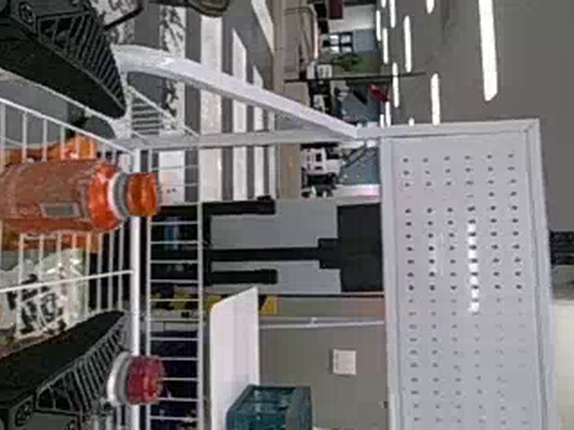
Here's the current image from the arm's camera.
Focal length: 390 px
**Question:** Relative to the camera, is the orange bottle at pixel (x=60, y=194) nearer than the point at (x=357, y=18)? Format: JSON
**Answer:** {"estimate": true}

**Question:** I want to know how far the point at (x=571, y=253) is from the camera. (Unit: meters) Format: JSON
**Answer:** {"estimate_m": 1.266}

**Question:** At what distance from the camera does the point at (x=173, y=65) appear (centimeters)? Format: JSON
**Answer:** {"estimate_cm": 31.5}

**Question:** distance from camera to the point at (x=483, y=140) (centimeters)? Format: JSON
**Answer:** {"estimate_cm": 49.3}

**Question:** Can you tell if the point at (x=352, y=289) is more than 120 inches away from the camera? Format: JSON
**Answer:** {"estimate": false}

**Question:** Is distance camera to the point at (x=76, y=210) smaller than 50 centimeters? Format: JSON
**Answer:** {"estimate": true}

